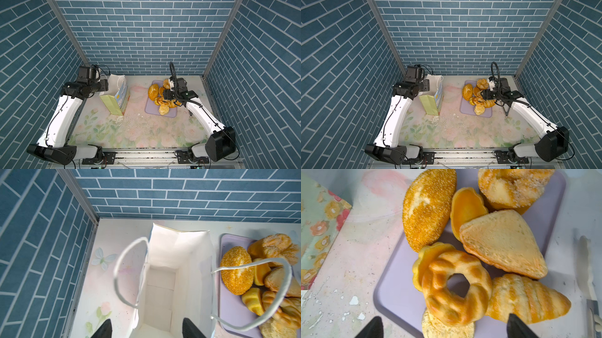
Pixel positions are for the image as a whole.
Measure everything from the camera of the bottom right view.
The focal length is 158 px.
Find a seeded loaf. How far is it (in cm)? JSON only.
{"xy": [427, 205], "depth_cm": 28.2}
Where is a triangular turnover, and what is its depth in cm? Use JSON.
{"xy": [503, 242], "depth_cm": 25.7}
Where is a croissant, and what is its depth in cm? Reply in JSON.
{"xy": [527, 299], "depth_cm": 22.2}
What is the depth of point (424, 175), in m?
0.293
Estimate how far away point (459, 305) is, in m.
0.218
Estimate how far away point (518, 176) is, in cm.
27.2
